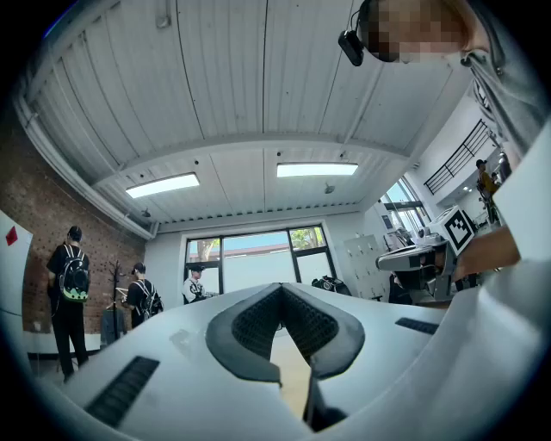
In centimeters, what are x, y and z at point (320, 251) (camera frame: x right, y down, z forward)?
(105.5, 79.9, 312.9)

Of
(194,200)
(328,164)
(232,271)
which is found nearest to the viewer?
(328,164)

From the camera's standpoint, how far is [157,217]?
7.982 ft

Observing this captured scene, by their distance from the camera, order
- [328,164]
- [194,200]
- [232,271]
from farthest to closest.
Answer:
[232,271], [194,200], [328,164]

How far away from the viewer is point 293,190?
2.513 meters

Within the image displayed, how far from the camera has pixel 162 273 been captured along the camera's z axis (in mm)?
2260

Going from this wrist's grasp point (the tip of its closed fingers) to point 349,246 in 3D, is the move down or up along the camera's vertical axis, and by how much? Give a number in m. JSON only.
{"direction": "down", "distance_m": 0.494}

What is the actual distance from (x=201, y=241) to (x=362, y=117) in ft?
13.330

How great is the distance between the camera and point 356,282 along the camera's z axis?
2.108 m

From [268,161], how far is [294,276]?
2438mm

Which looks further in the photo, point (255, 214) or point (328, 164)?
point (255, 214)

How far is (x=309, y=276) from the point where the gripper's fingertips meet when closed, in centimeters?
309.3

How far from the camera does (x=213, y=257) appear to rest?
2.888 m

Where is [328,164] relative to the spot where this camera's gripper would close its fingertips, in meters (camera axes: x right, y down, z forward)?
(0.644, -0.776, 1.461)

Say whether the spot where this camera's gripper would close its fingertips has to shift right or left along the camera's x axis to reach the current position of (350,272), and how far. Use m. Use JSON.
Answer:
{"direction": "right", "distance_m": 1.404}

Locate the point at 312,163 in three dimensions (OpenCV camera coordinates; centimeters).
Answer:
(42.3, -71.9, 154.1)

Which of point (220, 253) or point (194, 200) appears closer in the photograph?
point (194, 200)

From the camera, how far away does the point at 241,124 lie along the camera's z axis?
4.147ft

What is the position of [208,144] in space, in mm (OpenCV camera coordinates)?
(-785, -855, 1245)

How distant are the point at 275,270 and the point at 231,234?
4.592 feet

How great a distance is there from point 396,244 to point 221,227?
437.1cm

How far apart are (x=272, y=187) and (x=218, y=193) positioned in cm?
99.1

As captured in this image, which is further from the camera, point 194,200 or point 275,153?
point 194,200

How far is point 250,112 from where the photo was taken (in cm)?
116.1

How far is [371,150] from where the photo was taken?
158.9 centimetres

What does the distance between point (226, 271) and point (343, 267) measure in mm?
2596

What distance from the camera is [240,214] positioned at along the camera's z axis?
9.733 ft
